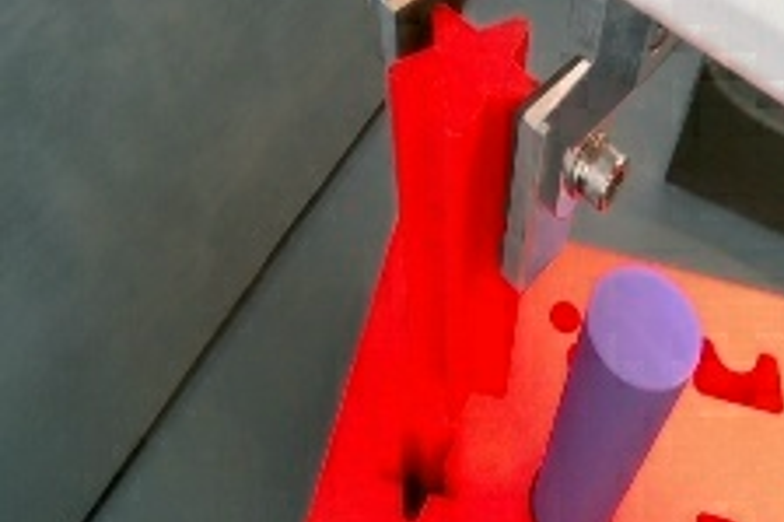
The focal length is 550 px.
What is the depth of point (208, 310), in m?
0.32
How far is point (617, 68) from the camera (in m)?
0.11
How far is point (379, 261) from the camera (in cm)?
35.9
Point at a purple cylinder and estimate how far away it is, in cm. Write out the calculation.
Position in the image: (610, 411)
Opposite edges: (563, 399), (660, 428)
Apparent size = sqrt((660 - 563)**2 + (428 - 399)**2) = 101 px
Real size ~ 3.0 cm
Distance from the camera = focal length * real size / apparent size = 550 * 3.0 / 101 = 16.3 cm
